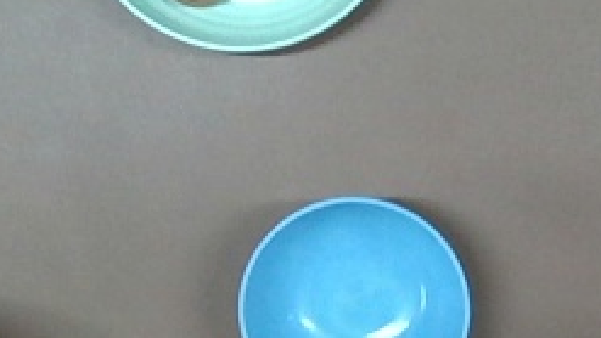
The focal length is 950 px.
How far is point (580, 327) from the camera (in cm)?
60.5
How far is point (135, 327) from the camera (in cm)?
60.9
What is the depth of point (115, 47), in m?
0.573
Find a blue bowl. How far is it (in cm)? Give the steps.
Pixel: (356, 300)
Endpoints: (239, 310), (468, 310)
Apparent size = 468 − 239 = 229 px
Physical size ≈ 13.5 cm
Distance from the camera = focal length × physical size / apparent size = 950 × 13.5 / 229 = 56.0 cm
